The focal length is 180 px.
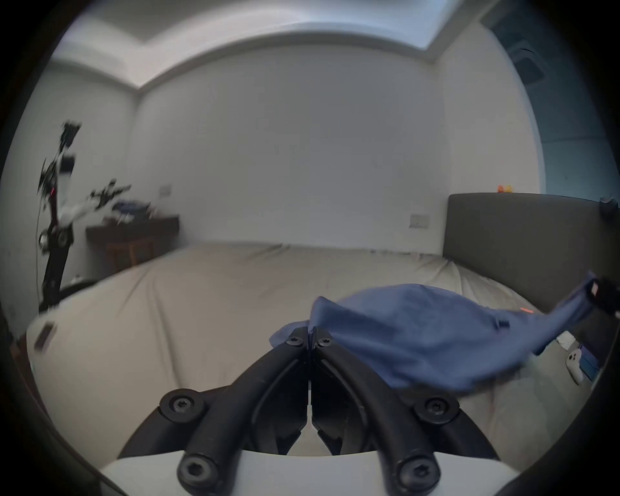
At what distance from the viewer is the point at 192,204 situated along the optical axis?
1311mm

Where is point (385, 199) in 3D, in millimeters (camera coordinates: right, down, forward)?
(538, -360, 1228)

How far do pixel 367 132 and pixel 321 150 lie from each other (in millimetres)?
371

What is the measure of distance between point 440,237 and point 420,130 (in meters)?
0.874

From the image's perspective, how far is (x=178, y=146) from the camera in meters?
1.188

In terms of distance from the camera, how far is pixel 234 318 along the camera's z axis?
45.8 centimetres

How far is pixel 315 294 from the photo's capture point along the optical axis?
636 millimetres

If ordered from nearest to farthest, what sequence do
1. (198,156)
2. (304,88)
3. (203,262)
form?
1. (203,262)
2. (304,88)
3. (198,156)

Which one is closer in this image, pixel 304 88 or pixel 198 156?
pixel 304 88

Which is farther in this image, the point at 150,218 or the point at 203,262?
the point at 150,218

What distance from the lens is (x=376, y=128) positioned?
1109 millimetres

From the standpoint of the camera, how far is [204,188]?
1274 millimetres

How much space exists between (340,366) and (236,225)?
4.630 ft

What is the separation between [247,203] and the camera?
128.9 centimetres

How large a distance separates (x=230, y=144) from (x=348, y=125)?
89.8 cm

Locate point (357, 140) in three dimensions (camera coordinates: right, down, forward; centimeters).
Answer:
(33.7, -77.7, 114.2)

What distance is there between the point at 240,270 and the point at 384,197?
1061mm

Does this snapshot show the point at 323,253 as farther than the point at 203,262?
Yes

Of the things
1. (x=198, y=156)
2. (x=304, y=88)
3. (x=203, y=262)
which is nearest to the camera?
(x=203, y=262)

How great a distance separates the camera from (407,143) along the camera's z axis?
1.116 metres

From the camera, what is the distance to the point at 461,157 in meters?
0.961

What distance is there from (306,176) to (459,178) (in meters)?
1.171

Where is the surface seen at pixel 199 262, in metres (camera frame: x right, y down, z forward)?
(-0.608, 0.072, 0.886)
